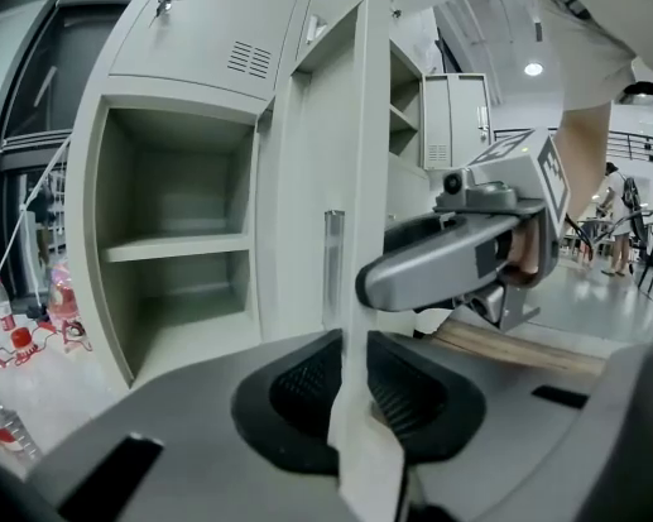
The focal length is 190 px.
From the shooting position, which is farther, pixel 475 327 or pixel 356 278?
pixel 475 327

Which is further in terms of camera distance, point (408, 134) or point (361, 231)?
point (408, 134)

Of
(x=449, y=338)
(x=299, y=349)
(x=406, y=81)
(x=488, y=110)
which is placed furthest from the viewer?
(x=449, y=338)

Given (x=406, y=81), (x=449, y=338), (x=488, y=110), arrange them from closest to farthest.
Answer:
(x=488, y=110) < (x=406, y=81) < (x=449, y=338)

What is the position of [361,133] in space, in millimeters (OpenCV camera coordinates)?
(18, -69, 88)

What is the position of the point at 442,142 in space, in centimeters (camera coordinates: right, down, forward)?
(41.5, -42.9, 53.3)

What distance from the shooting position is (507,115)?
119.67 inches

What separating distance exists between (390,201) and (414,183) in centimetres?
15.8

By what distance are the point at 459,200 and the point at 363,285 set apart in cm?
11.2

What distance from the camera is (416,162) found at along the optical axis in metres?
0.633

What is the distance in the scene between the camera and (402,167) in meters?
0.488

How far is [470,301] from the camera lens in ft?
0.445

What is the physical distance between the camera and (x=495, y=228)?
7.7 cm

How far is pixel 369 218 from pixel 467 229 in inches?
2.18

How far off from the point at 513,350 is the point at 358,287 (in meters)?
1.075

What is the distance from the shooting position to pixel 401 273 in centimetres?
8.1

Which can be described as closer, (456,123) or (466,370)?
(466,370)

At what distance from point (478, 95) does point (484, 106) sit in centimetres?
5.5

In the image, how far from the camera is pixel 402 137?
2.121 feet

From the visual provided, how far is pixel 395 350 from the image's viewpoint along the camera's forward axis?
78 millimetres

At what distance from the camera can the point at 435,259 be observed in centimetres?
7.9

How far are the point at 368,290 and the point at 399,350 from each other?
0.101 feet

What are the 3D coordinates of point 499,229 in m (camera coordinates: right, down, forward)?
(0.091, -0.015, 0.076)
